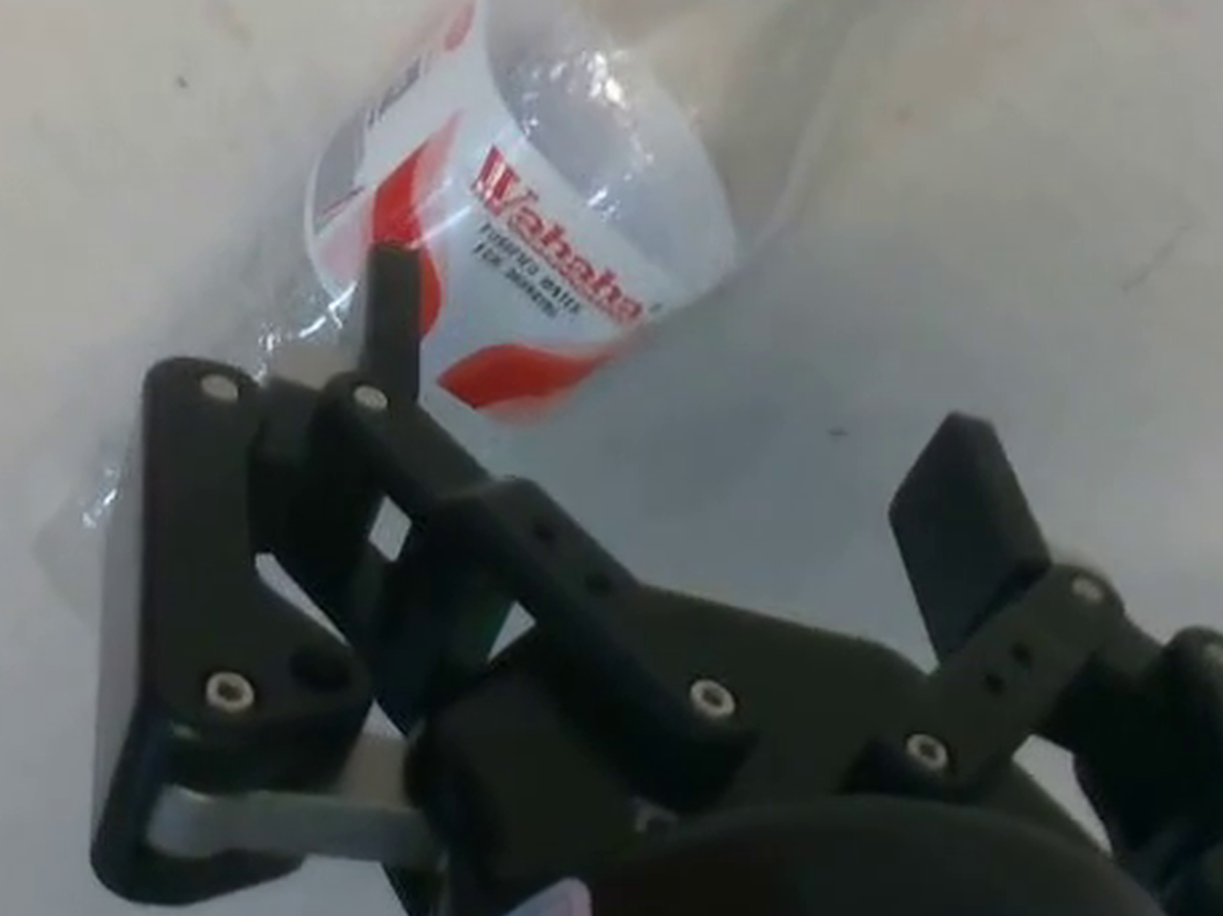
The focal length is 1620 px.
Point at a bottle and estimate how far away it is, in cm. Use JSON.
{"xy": [599, 134], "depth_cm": 26.6}
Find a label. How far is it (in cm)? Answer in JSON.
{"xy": [540, 289], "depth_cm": 28.1}
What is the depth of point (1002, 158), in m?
0.322
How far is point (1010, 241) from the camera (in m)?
0.335
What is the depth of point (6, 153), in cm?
34.1
